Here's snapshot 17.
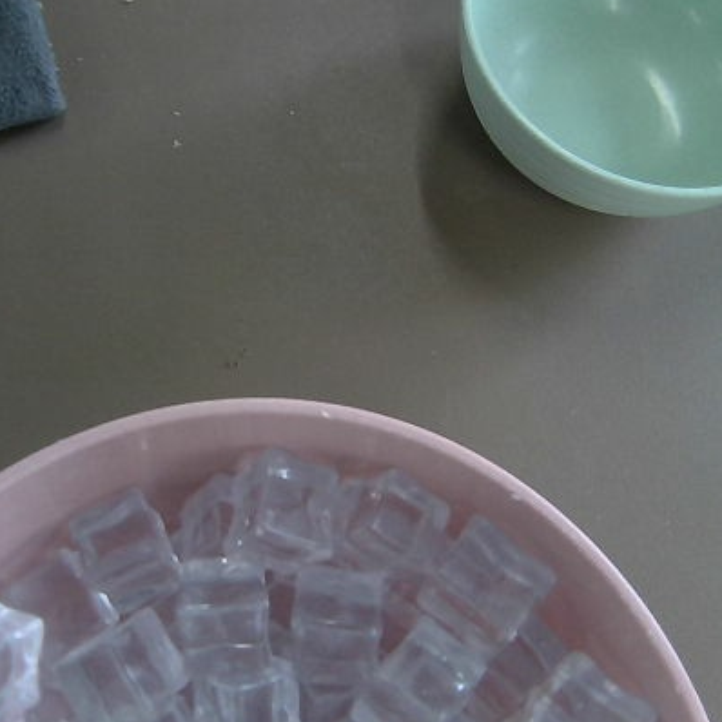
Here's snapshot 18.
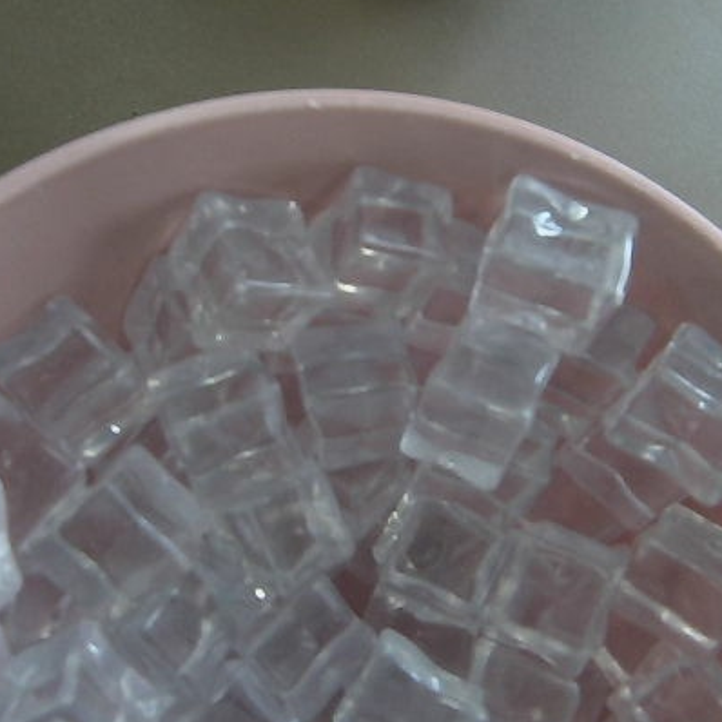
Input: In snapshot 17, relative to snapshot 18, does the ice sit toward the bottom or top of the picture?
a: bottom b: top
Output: a
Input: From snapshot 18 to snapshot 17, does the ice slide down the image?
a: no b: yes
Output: b
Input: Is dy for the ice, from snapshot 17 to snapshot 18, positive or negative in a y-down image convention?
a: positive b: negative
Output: b
